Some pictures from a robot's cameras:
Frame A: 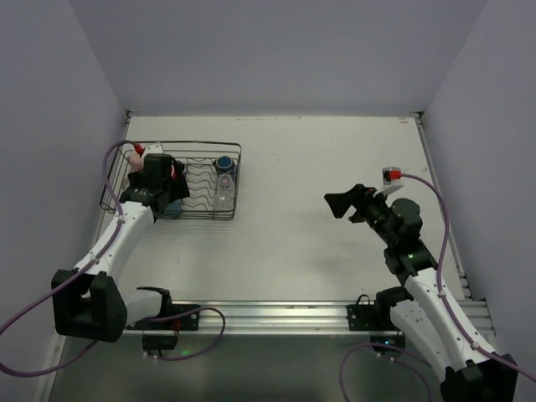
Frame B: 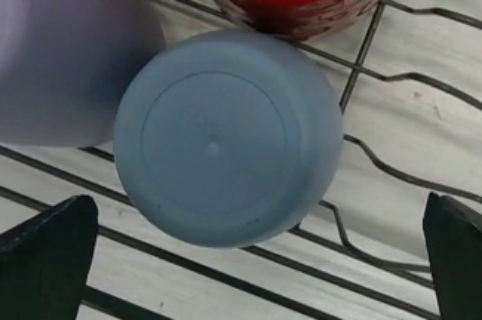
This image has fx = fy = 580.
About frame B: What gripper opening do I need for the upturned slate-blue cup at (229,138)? Approximately 67 millimetres
